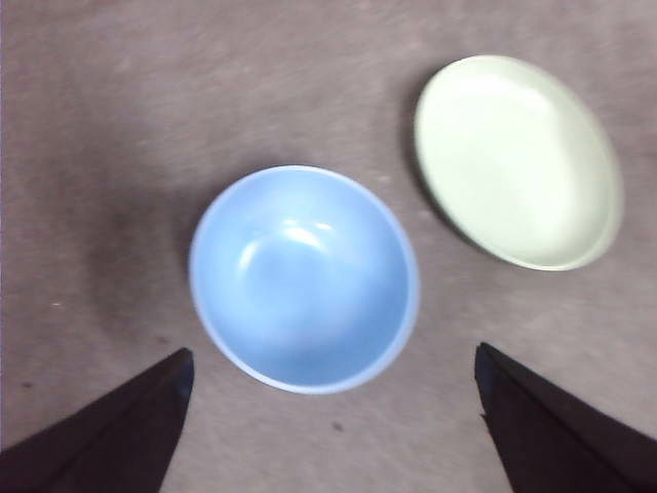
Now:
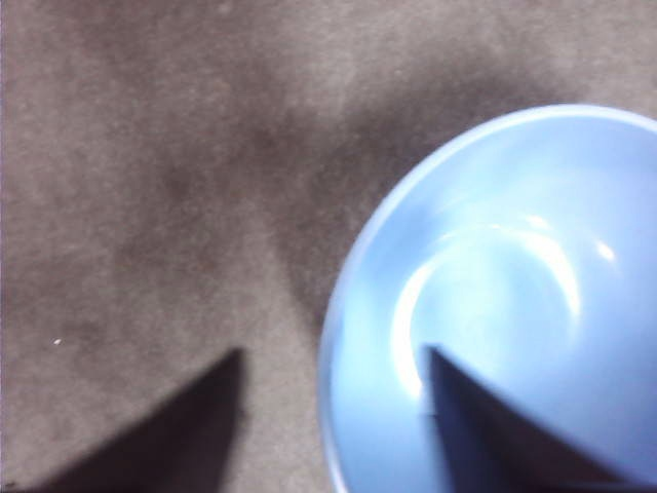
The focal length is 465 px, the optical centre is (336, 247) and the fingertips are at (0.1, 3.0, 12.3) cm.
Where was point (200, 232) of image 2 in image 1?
[133, 246]
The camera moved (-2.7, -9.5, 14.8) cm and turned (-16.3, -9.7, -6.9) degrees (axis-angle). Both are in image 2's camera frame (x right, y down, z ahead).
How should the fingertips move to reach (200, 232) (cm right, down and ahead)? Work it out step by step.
In image 1: (133, 246)
Lens distortion: small
Corrected for the turn = (133, 246) rotated by (16.3, 9.7, 6.9) degrees = (224, 94)
Disparity in y = 94 − 232 = -138 px
Pixels from centre = 94 − 247 = -153 px
Depth = (focal length × move down − pixels from centre × move ahead) ÷ disparity = (465 × (-9.5) − (-153) × 14.8) ÷ (-138) = (-4417.5 − (-2264.4)) ÷ (-138) = -2153.1 ÷ (-138) = 15.6 cm
Right of the camera = (x − centre x) × depth ÷ focal length = (200 − 336) × 15.6 ÷ 465 = -4.6 cm
Down from the camera = (y − centre y) × depth ÷ focal length = (232 − 247) × 15.6 ÷ 465 = -0.5 cm
From the fingertips = (right, down, depth) − fingertips = (-4.6, -0.5, 15.6) − (0.1, 3.0, 12.3) = (-4.7, -3.5, 3.3) cm
Between the fingers? no
